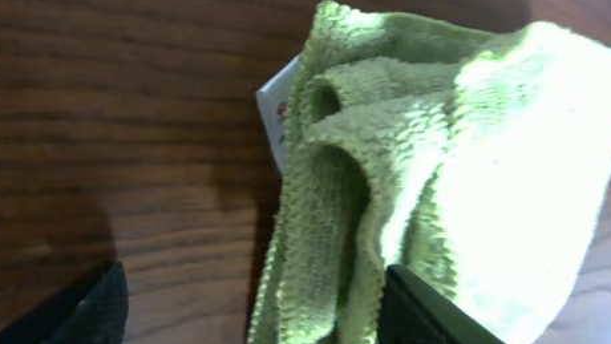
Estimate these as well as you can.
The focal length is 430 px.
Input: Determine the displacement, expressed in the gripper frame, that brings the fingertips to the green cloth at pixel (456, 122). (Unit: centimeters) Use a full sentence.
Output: The arm brings its fingertips to the green cloth by translating the gripper 5 cm right, 3 cm up and 1 cm forward.
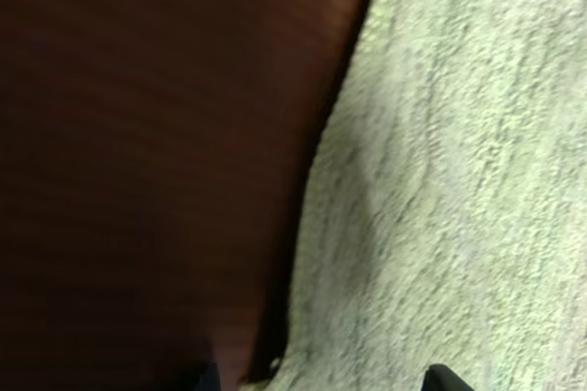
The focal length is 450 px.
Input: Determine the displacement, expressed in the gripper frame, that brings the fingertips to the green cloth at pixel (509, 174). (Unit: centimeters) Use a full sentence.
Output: The arm brings its fingertips to the green cloth by translating the gripper 6 cm right, 2 cm up and 7 cm forward.
